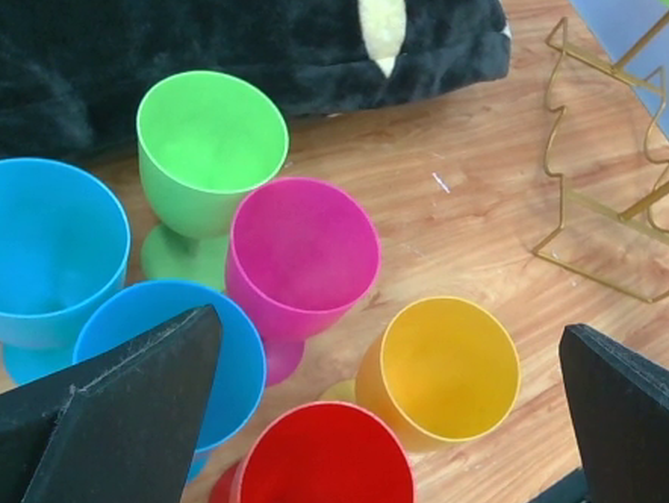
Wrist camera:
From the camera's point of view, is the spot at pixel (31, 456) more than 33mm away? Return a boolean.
true

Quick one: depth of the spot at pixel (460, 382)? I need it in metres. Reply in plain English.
The z-distance from the camera to the spot at pixel (460, 382) is 0.371m.

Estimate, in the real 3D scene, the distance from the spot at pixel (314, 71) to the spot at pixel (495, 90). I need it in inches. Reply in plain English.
A straight line from the spot at pixel (314, 71) to the spot at pixel (495, 90) would be 13.2in long.

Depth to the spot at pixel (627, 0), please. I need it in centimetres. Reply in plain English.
Measured from the camera, the spot at pixel (627, 0) is 83.3cm away.

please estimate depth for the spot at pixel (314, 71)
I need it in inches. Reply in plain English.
From the lens, the spot at pixel (314, 71) is about 16.8in away.

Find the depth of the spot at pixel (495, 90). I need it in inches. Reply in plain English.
The distance from the camera to the spot at pixel (495, 90) is 27.0in.

